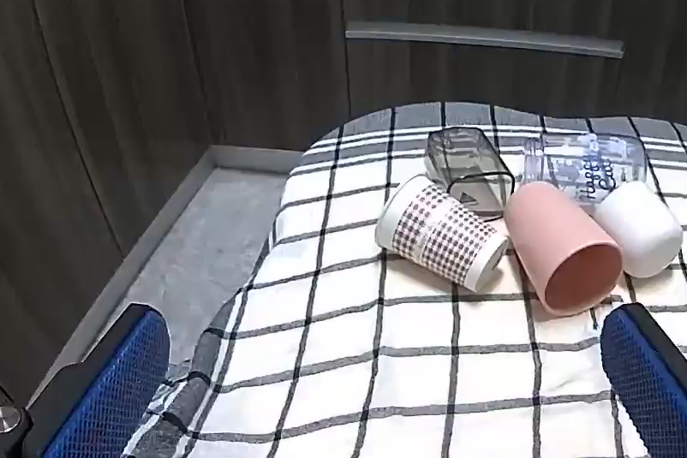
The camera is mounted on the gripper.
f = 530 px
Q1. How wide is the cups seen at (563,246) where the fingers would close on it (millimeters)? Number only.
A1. 68

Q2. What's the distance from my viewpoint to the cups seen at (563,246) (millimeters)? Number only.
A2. 372

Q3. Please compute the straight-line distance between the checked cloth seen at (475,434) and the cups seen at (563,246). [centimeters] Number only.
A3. 15.0

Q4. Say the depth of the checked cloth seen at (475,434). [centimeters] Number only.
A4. 31.2

